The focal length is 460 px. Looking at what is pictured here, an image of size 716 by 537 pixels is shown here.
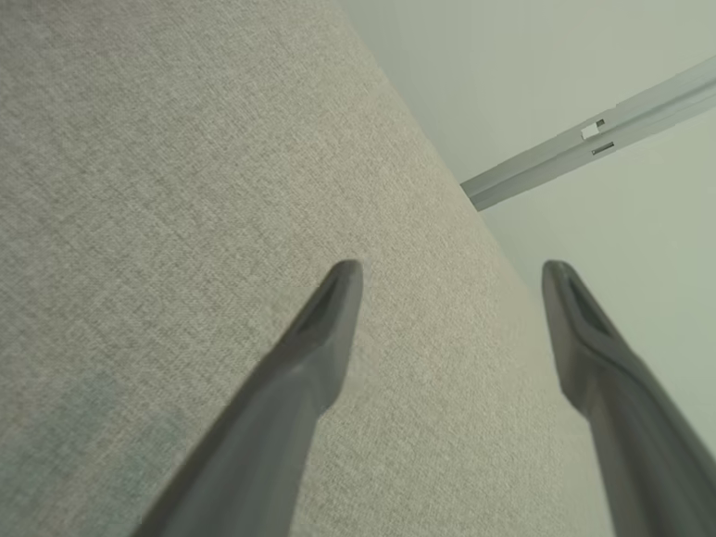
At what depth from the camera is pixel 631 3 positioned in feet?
1.695

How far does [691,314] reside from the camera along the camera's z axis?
759 mm

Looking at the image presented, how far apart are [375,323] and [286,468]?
0.566ft

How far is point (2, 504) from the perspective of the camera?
125 millimetres

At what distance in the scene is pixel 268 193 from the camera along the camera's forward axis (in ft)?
0.710

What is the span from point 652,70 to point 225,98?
0.609 m

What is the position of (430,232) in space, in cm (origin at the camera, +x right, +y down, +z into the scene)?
(5.3, -2.7, 32.4)

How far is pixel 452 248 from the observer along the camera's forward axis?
1.136 feet

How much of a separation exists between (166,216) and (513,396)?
0.884 ft

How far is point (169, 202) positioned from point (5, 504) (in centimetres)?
10.1

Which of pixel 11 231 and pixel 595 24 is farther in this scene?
pixel 595 24

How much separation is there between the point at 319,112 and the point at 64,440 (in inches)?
7.94

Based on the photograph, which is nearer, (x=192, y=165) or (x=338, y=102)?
(x=192, y=165)

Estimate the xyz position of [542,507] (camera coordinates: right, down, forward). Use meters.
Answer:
(0.131, 0.172, 0.308)

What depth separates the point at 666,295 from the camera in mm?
755

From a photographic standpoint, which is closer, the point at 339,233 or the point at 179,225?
the point at 179,225

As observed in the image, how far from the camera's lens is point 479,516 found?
25.1 centimetres

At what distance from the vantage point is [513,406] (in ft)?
1.070

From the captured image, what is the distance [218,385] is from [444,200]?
0.254 m

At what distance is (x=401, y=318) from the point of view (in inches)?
10.22

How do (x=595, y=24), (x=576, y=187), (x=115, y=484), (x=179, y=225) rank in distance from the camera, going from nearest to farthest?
(x=115, y=484) < (x=179, y=225) < (x=595, y=24) < (x=576, y=187)

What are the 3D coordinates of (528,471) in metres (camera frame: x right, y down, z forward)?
(0.121, 0.145, 0.310)

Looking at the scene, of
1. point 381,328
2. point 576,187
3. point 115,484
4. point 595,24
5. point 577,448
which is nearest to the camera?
point 115,484
